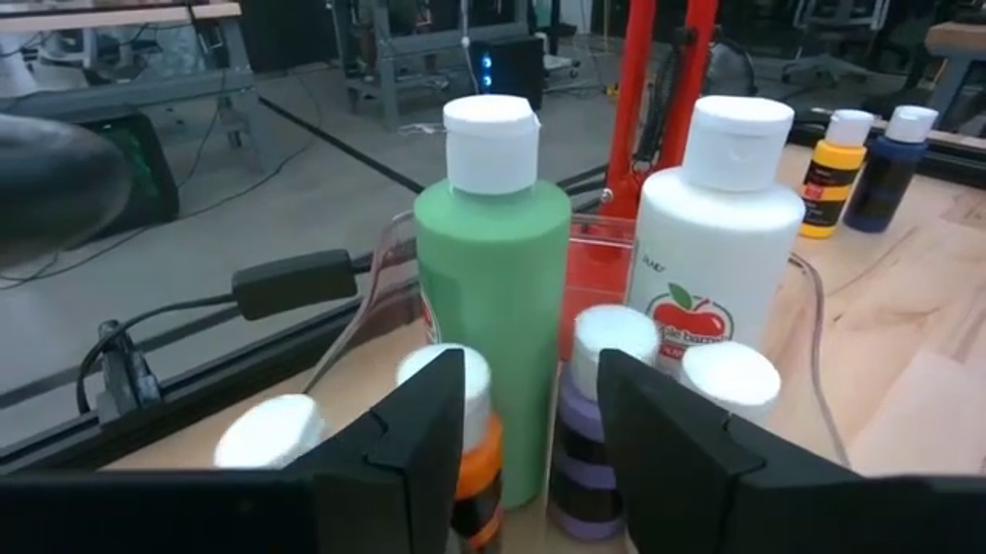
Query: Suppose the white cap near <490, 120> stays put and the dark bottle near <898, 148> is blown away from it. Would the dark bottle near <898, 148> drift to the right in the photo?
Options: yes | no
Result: yes
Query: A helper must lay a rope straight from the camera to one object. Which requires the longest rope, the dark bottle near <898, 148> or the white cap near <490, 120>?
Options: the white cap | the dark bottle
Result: the dark bottle
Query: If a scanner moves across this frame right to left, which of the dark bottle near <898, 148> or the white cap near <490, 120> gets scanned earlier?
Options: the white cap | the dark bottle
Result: the dark bottle
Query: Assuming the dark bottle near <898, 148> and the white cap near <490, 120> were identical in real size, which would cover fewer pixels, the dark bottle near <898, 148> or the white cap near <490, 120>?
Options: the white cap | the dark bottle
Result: the dark bottle
